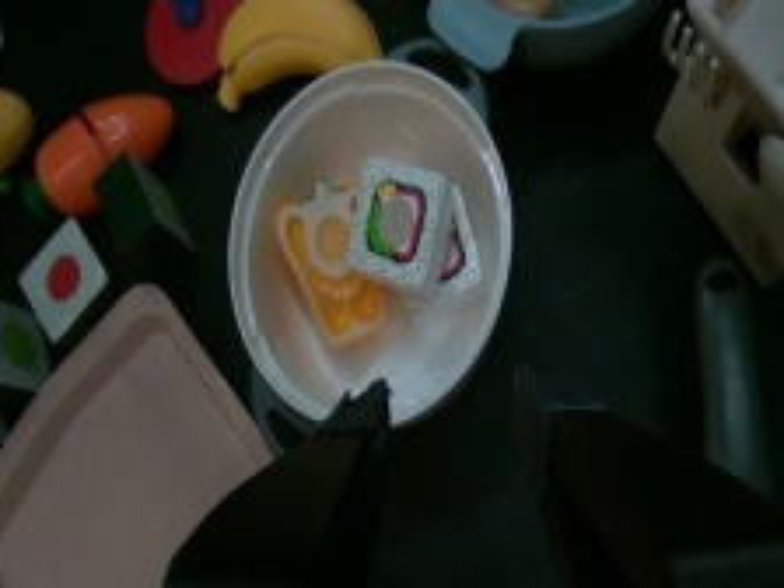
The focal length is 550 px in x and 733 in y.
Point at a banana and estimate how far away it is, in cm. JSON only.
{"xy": [292, 36], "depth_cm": 31.4}
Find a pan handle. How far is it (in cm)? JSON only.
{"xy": [729, 344], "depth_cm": 22.5}
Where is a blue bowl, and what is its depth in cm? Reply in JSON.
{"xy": [621, 12], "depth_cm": 23.2}
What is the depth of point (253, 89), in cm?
33.0
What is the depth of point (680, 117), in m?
0.252
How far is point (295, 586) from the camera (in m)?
0.075
